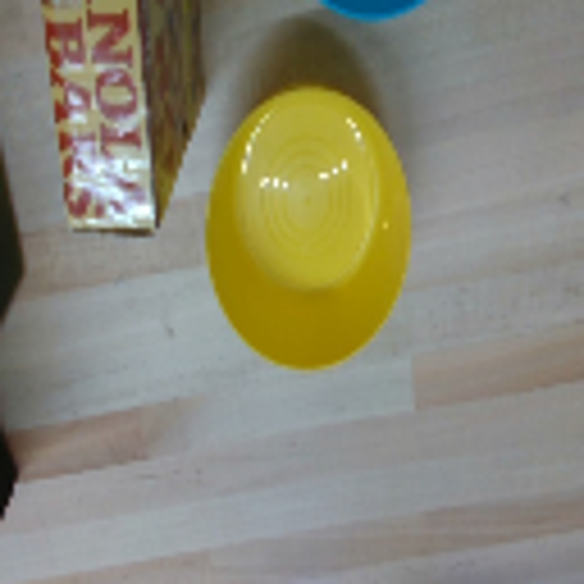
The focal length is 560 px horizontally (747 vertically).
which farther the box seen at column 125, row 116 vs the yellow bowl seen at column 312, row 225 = yellow bowl
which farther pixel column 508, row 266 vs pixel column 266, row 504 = pixel column 266, row 504
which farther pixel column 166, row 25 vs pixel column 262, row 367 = pixel column 262, row 367
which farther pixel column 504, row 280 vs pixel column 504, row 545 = pixel column 504, row 545
